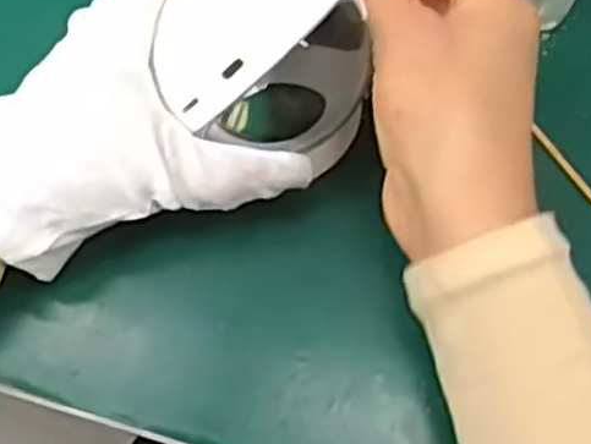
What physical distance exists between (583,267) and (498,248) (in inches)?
3.95

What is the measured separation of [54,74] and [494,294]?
0.528 feet

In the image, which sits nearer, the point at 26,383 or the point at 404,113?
the point at 404,113

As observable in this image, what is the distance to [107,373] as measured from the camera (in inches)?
12.48

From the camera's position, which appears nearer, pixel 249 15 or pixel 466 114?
pixel 466 114

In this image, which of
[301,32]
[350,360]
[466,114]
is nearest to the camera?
[466,114]

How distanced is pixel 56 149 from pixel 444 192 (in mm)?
127

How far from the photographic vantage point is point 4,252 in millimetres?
290

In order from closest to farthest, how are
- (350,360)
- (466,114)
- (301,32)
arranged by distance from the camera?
1. (466,114)
2. (301,32)
3. (350,360)

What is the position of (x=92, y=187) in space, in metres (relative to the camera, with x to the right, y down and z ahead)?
(-0.066, -0.011, 0.286)

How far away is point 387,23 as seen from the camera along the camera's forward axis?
0.273 metres

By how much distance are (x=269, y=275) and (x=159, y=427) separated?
65 millimetres

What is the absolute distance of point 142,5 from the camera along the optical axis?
0.280m

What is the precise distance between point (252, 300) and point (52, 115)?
0.321ft

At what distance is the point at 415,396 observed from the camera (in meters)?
0.306

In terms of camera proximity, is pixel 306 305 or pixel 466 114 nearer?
pixel 466 114

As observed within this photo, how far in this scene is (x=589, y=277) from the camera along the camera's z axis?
12.74 inches

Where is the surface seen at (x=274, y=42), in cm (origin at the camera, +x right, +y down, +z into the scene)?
(-0.7, -5.7, 27.1)

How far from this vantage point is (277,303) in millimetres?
321

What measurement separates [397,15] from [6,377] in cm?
18.5

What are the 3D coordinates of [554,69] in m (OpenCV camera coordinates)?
(0.109, -0.064, 0.352)

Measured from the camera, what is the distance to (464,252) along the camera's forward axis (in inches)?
9.60

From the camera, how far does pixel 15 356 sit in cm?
31.7
